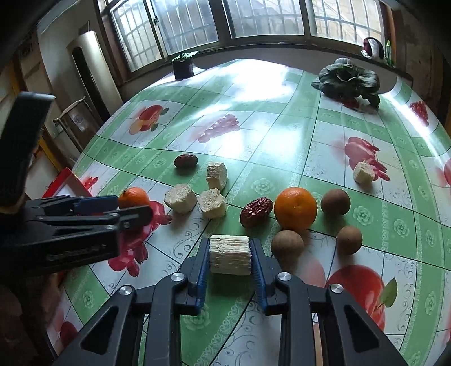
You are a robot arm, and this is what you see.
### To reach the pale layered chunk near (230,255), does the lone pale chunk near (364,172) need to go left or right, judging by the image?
left

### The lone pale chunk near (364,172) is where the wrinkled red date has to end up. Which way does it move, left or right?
right

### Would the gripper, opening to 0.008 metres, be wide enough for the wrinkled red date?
no

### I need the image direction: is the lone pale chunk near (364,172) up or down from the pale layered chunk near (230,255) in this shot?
up

